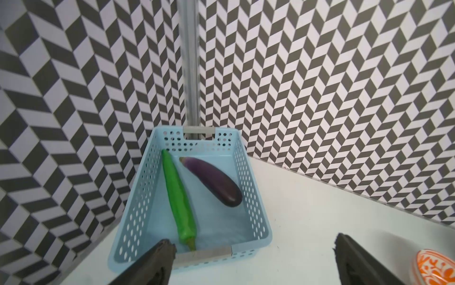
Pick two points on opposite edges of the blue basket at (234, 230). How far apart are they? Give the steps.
Real size: about 28.6 cm
Edge pixels: (184, 126), (190, 266)
Size in pixels = sqrt((190 - 184)^2 + (266 - 126)^2) = 140 px
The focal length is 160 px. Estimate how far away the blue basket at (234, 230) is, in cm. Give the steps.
Depth = focal length * real size / size in pixels = 160 * 28.6 / 140 = 32.7 cm
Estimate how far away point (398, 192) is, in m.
0.42
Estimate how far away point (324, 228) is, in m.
0.36
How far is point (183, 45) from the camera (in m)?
0.39
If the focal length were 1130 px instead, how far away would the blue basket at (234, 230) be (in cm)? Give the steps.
Depth = focal length * real size / size in pixels = 1130 * 28.6 / 140 = 230.8 cm
